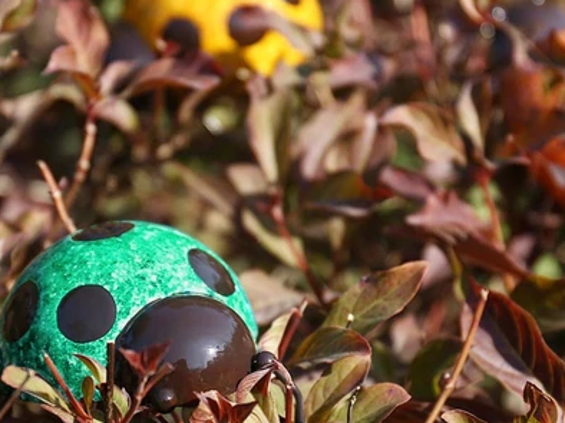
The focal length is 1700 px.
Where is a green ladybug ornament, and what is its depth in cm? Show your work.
Location: (131, 310)
Edges: (7, 298), (254, 321)
Size in the image = sqrt((254 - 7)^2 + (321 - 298)^2) = 248 px
Physical size: about 8.7 cm
Depth = focal length * physical size / size in the image = 1700 * 8.7 / 248 = 59.6 cm
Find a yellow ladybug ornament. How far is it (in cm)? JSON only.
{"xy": [225, 0], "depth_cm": 78.6}
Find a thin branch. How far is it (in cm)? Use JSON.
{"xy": [452, 376], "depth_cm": 61.0}
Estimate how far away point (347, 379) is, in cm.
58.4
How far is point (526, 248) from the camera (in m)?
0.77
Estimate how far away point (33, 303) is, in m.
0.60
